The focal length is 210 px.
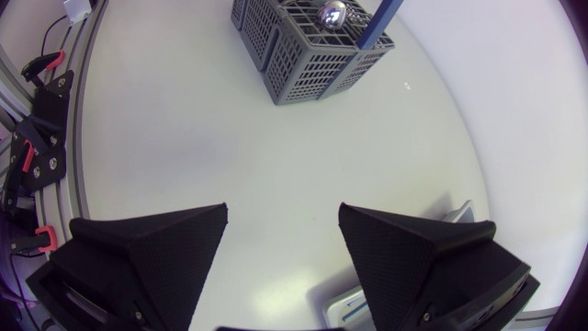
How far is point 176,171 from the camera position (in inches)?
8.45

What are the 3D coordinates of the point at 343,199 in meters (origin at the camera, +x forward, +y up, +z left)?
(0.266, -0.060, -0.076)

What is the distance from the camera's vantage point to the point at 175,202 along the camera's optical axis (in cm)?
20.4

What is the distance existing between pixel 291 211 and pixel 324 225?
4.7cm

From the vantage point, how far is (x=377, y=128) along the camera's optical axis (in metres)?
0.33

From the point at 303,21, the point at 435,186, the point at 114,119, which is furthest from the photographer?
the point at 435,186

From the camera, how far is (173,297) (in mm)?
53

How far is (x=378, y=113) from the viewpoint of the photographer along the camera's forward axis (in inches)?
13.31

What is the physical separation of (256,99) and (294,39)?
0.11m

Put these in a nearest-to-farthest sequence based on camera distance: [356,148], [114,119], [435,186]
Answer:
[114,119] < [356,148] < [435,186]

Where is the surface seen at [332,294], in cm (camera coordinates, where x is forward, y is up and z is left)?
(22.1, -18.0, -6.0)

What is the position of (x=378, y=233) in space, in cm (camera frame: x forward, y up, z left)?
(6.6, -2.8, -3.4)

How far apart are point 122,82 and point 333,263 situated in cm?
38.3

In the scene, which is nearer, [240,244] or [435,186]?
[240,244]

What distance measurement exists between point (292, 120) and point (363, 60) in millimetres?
123

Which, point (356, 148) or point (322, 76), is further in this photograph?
point (356, 148)

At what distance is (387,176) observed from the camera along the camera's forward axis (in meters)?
0.30

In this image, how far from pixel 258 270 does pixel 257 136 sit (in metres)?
0.16

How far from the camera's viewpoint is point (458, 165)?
39.3 centimetres

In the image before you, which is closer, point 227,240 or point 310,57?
point 310,57

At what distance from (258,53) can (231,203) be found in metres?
0.20

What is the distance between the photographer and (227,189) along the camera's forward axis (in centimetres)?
22.7

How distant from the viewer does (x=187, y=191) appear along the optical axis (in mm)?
212
